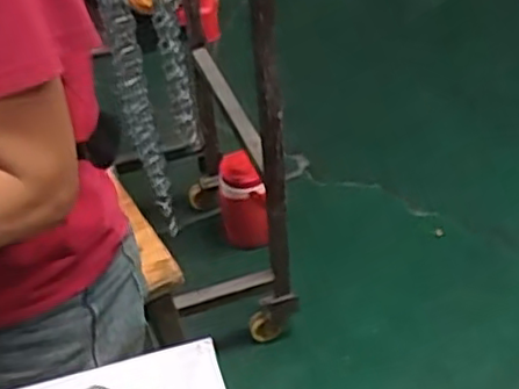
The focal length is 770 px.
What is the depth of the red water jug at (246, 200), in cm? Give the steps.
Endpoints: (239, 150), (246, 249)
True size ~ 21.7 cm
Apparent size = sqrt((246 - 239)**2 + (249 - 150)**2) = 99 px
Depth = focal length * true size / apparent size = 770 * 21.7 / 99 = 168.8 cm
